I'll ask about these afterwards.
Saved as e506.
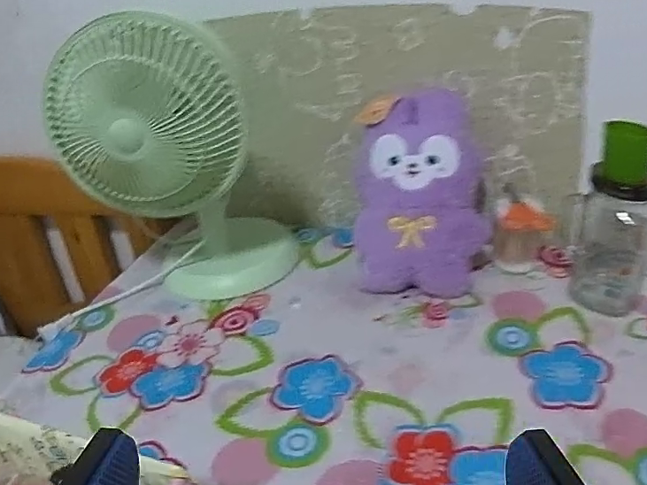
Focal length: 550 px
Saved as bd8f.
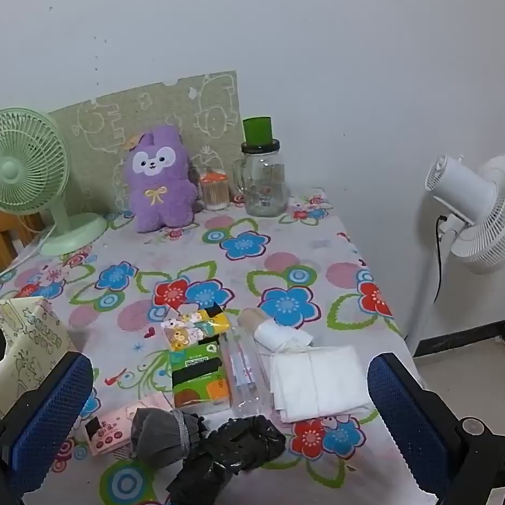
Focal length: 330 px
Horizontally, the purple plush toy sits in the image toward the left.
